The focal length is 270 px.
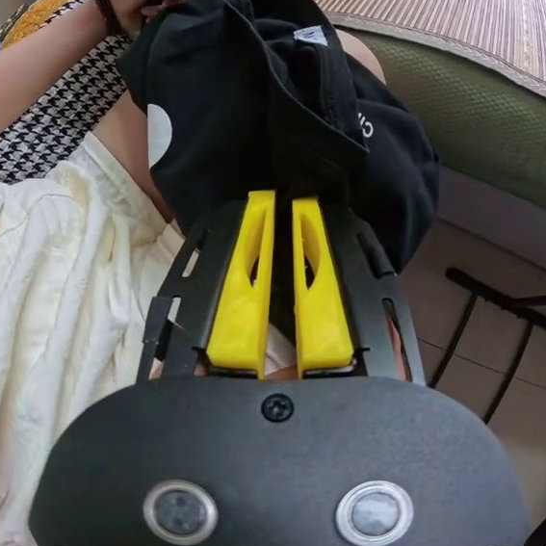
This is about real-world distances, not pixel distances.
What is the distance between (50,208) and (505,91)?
0.613 metres

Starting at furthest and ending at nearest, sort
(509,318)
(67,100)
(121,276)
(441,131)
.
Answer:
(509,318) > (67,100) > (441,131) > (121,276)

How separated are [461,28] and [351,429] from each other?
530 mm

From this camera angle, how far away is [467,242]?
0.740m

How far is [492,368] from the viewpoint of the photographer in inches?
27.12

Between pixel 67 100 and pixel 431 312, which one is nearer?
pixel 67 100

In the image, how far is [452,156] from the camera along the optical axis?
0.370m

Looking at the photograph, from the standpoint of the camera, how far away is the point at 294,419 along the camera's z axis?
0.052 metres

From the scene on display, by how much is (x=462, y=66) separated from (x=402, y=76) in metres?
0.098

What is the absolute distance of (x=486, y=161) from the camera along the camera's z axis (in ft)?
1.074

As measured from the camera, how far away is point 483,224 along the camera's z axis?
628 mm

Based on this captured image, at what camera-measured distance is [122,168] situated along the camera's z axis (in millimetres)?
298

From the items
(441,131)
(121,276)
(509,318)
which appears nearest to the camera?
(121,276)

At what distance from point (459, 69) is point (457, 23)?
0.110 metres

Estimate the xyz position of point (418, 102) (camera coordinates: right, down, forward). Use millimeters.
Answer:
(229, -253, 322)

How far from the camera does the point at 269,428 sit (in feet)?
0.169

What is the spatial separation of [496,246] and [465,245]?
0.119 metres

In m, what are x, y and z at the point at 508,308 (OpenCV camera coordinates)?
(0.745, 0.166, 0.675)

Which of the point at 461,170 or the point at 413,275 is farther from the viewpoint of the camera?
the point at 413,275

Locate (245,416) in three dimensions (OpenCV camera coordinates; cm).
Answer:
(-0.6, 3.0, 5.3)

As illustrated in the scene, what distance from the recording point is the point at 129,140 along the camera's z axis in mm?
299

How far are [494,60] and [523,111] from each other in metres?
0.090

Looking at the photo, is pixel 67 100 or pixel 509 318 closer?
pixel 67 100
